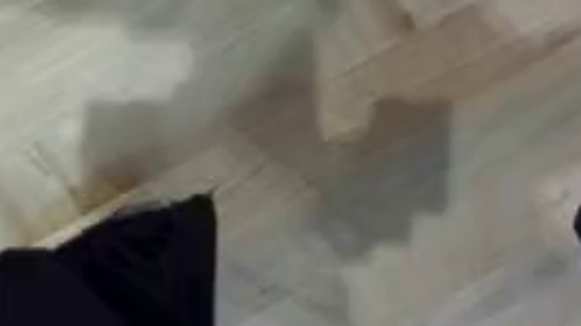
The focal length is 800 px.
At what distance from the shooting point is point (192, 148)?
1.374 feet

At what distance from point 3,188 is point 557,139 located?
0.983 ft

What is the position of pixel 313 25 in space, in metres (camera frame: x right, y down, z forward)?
(0.012, -0.072, 0.424)

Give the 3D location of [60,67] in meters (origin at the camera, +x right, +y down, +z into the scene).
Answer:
(-0.118, -0.049, 0.402)

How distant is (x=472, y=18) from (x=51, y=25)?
0.728 feet

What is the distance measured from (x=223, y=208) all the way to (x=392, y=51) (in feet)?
0.403

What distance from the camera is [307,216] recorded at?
0.434 meters

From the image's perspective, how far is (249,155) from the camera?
0.425 m

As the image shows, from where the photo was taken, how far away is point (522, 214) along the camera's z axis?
0.456 meters

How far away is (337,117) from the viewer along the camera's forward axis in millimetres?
431

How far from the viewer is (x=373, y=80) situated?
43.3 centimetres

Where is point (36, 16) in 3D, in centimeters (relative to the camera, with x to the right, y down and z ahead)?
(-13.0, -7.5, 39.8)

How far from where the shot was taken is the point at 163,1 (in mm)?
409

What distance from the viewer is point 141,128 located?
0.413 m

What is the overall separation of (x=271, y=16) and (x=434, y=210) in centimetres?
13.7

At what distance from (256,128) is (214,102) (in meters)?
0.026

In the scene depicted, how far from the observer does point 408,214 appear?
44.4cm

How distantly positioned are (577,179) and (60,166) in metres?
0.282
